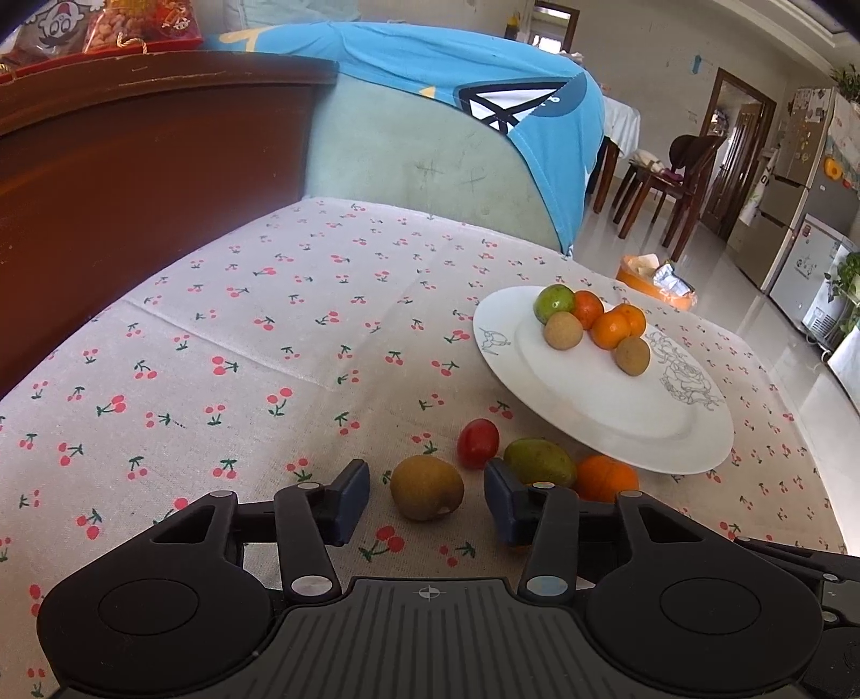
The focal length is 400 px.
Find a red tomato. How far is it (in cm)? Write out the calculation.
Position in the image: (479, 437)
Endpoints: (474, 468), (481, 418)
Apparent size = sqrt((481 - 474)^2 + (468 - 418)^2) = 50 px
Real size ≈ 2.4 cm
Distance from the camera = focal length * real size / apparent size = 400 * 2.4 / 50 = 19.2 cm
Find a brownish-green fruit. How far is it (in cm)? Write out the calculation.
Position in the image: (425, 484)
Endpoints: (392, 496), (459, 475)
Apparent size = sqrt((459 - 392)^2 + (496 - 475)^2) = 70 px
Real size ≈ 2.8 cm
Distance from the camera = focal length * real size / apparent size = 400 * 2.8 / 70 = 16.0 cm
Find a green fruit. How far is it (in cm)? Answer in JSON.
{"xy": [557, 297], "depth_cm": 28.4}
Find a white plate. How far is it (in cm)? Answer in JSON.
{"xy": [664, 421], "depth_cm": 23.6}
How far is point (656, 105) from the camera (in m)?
3.151
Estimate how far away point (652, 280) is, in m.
0.747
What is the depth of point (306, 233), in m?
0.349
